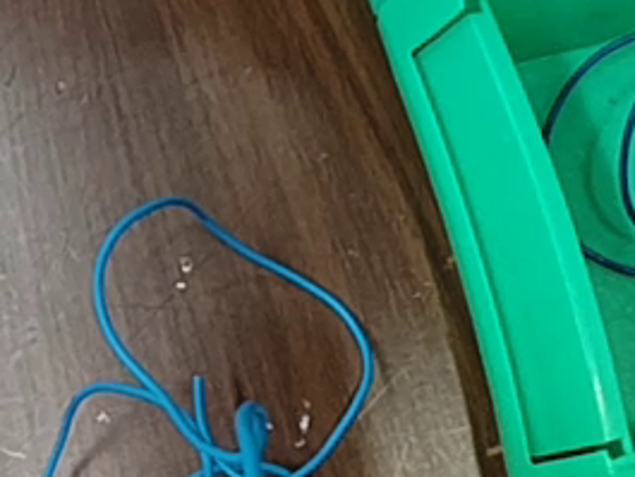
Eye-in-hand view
Estimate depth: the spot at pixel column 27, row 238.

Approximately 20.7 cm.

Give the depth of the spot at pixel column 264, row 415 relative to the camera.

Approximately 19.0 cm.

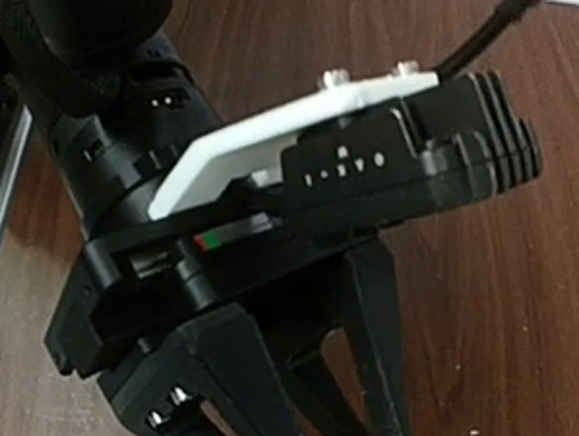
Estimate depth: the spot at pixel column 444, row 41.

Approximately 49.0 cm.

Give the depth of the spot at pixel column 399, row 247 relative to the camera.

Approximately 39.2 cm.

